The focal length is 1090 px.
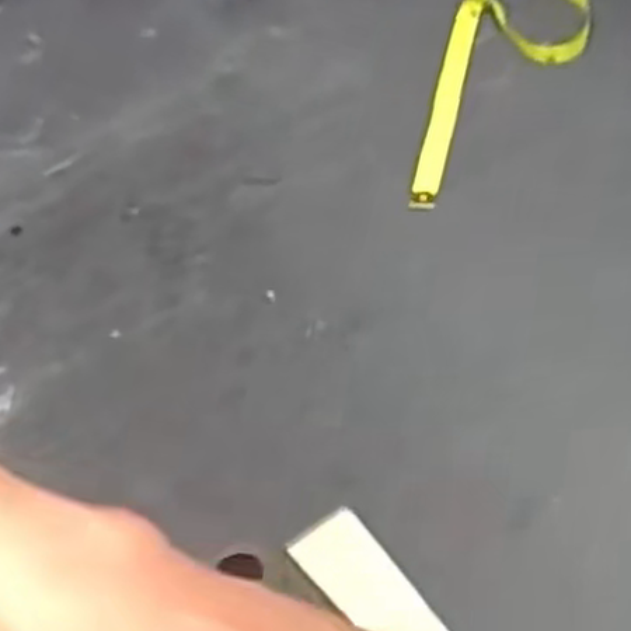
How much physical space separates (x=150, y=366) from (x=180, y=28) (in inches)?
10.10

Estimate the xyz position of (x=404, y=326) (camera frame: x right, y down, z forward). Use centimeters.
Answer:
(4.0, 0.5, 49.3)

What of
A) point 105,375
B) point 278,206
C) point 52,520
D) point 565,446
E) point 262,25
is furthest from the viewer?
point 262,25

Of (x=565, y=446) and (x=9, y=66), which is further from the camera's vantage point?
(x=9, y=66)

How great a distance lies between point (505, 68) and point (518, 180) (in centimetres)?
9.1

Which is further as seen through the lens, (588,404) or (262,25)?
(262,25)

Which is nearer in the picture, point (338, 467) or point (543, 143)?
point (338, 467)

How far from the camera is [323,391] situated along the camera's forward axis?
0.472 metres

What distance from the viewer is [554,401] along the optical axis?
0.453 metres

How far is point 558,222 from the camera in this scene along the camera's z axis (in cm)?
52.2

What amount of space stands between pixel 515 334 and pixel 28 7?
0.417 meters

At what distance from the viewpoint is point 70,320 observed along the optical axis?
0.527m

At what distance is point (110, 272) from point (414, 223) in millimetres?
151

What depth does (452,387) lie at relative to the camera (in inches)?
18.20

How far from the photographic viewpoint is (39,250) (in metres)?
0.565

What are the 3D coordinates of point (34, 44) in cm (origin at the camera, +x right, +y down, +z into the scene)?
(-17.4, -16.8, 68.3)

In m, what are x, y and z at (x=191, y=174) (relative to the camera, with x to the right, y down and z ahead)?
(-0.065, -0.074, 0.579)

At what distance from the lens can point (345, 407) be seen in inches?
18.32

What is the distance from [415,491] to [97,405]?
0.495 ft

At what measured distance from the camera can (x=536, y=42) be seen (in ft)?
1.960

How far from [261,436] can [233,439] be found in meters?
0.012

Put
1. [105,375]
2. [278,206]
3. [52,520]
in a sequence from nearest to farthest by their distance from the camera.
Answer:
[52,520], [105,375], [278,206]

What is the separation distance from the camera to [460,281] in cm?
50.1
